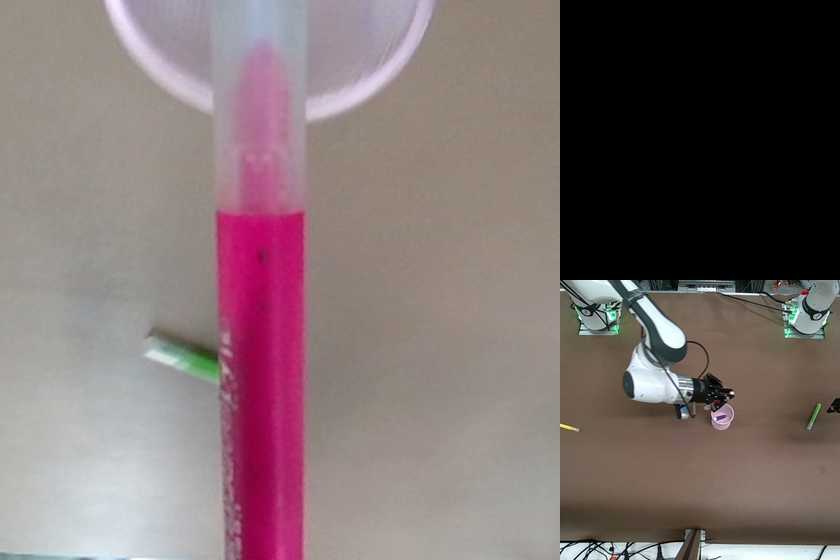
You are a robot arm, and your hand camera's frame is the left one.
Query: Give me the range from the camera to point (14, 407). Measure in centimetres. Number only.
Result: 68.6
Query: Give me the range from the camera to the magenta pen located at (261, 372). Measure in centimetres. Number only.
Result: 12.6
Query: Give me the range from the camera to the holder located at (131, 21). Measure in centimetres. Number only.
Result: 22.3
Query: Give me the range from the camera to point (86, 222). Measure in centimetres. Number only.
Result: 45.6
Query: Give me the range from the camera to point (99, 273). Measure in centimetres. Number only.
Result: 49.8
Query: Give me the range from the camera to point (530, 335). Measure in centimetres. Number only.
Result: 54.6
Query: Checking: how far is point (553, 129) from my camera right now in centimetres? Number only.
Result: 37.6
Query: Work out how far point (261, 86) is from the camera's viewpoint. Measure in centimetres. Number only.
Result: 11.5
